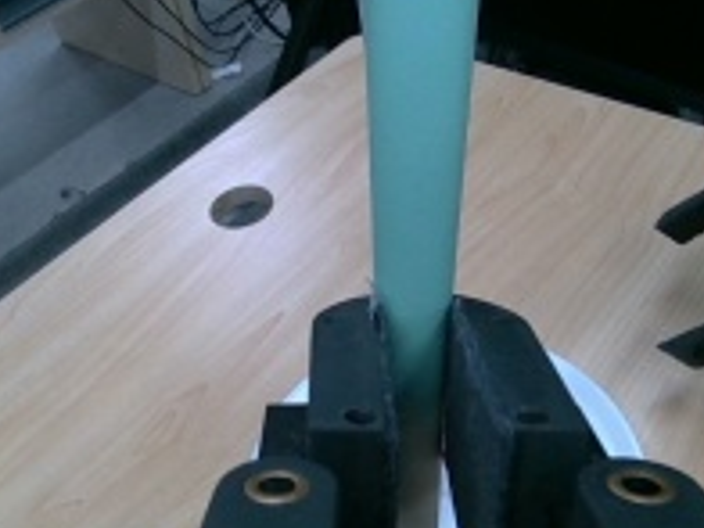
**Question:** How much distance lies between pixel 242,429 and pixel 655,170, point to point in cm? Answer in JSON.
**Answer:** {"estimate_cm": 34.1}

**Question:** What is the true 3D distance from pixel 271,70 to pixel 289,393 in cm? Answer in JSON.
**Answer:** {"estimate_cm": 156.4}

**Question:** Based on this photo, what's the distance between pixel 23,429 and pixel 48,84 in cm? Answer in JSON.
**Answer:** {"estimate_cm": 173.9}

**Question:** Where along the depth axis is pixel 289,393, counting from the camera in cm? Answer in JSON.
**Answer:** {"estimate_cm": 46.6}

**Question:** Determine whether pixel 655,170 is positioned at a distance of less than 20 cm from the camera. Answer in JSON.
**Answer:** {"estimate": false}

